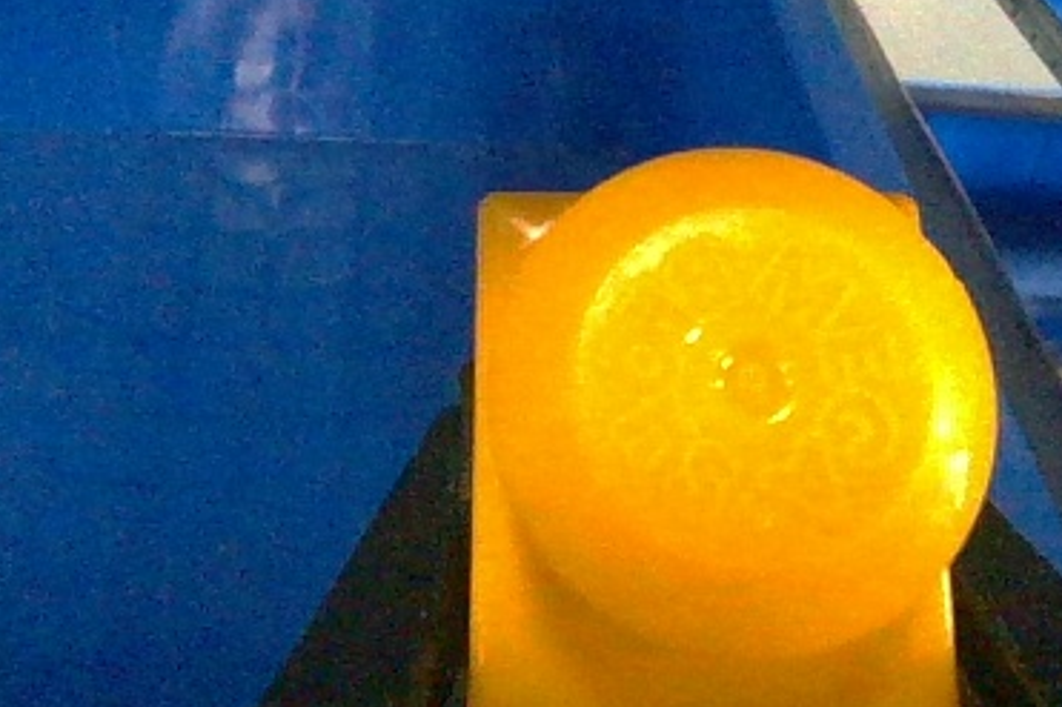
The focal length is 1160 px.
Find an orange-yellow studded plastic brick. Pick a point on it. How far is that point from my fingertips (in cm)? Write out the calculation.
Where the fingertips would meet: pixel (655, 458), depth ~ 10.0 cm
Orange-yellow studded plastic brick: pixel (739, 396), depth ~ 6.4 cm
Ahead = object depth - fingertip depth = 6.4 - 10.0 = -3.6 cm
Right of the fingertips ~ 0.2 cm
Down from the fingertips ~ -1.2 cm
Distance = sqrt(ahead**2 + right**2 + down**2) = sqrt((-3.6)**2 + 0.2**2 + (-1.2)**2) = 3.8 cm
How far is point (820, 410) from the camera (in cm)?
6.4
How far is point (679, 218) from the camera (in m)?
0.068
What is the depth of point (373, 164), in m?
0.523
